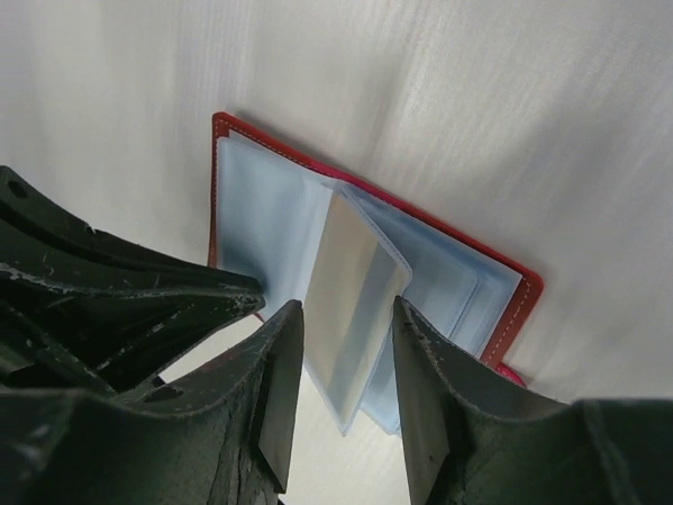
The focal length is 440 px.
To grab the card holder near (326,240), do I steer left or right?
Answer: Left
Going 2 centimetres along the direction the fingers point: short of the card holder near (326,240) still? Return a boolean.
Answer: True
